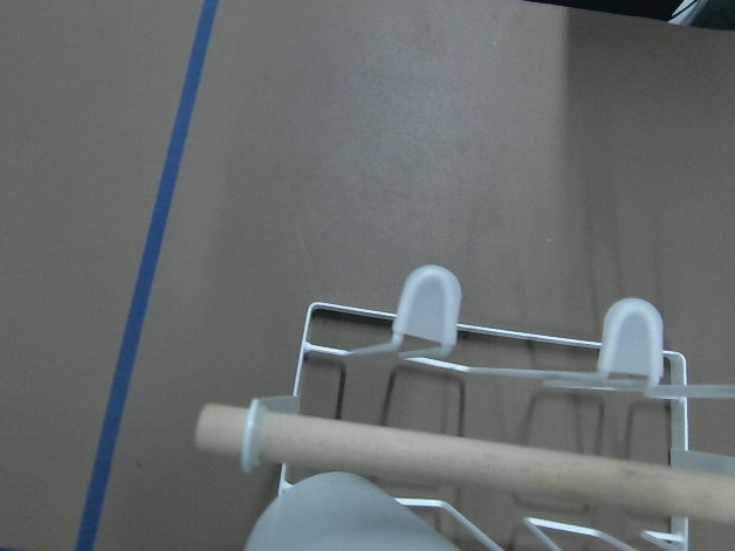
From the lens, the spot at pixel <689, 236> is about 14 inches away.
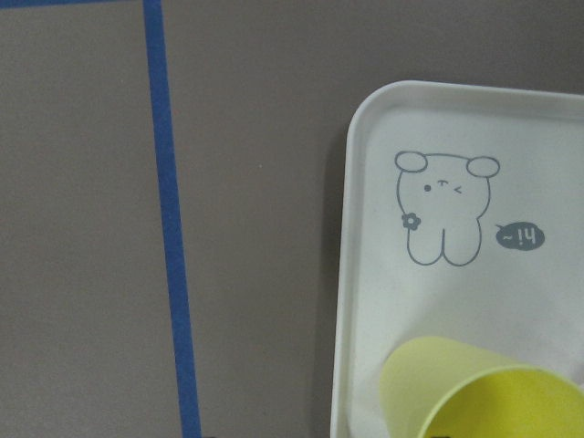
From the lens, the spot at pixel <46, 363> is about 9 inches away.
